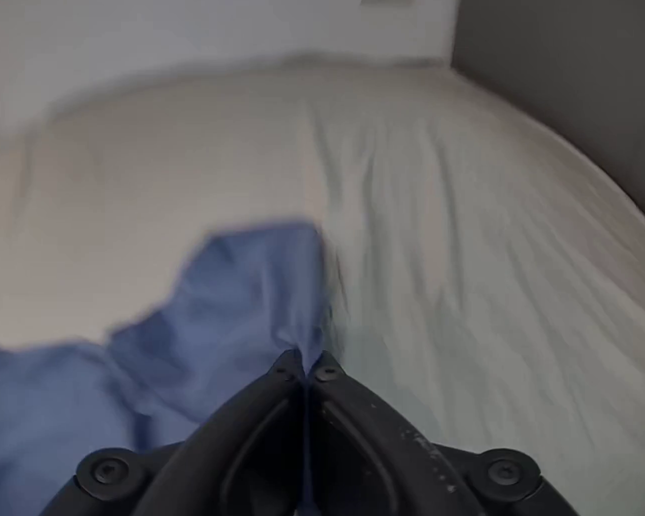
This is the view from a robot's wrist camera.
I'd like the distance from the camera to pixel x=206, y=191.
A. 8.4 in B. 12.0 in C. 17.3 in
B. 12.0 in
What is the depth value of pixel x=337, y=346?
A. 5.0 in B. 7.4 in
B. 7.4 in
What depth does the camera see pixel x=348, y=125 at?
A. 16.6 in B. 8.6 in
A. 16.6 in
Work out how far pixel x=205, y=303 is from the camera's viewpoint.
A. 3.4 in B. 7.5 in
B. 7.5 in
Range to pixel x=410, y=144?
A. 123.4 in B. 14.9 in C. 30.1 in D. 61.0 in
B. 14.9 in
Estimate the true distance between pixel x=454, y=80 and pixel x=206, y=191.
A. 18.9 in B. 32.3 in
B. 32.3 in
